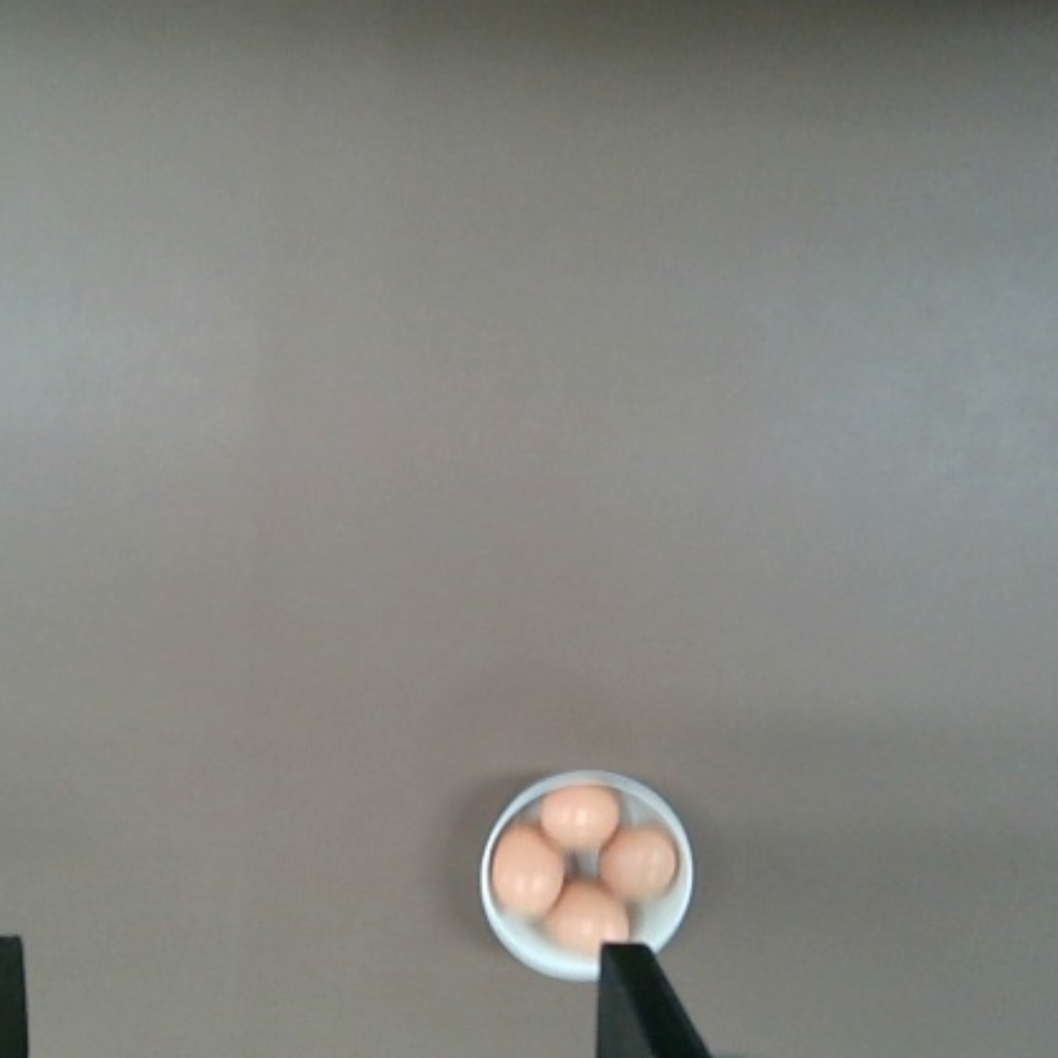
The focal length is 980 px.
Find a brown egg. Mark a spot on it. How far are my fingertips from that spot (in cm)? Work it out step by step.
Where the fingertips would meet: pixel (320, 963), depth ≈ 16.4 cm
Brown egg: pixel (526, 867), depth ≈ 54.8 cm
Ahead = object depth - fingertip depth = 54.8 - 16.4 = 38.4 cm
Right of the fingertips ≈ 9.0 cm
Down from the fingertips ≈ 8.6 cm
Straight-line distance = √(ahead² + right² + down²) = √(38.4² + 9.0² + 8.6²) = 40.4 cm
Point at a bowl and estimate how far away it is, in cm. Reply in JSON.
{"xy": [657, 917], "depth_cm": 55.2}
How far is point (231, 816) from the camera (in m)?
0.60
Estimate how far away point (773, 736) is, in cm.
57.6
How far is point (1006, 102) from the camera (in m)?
0.53
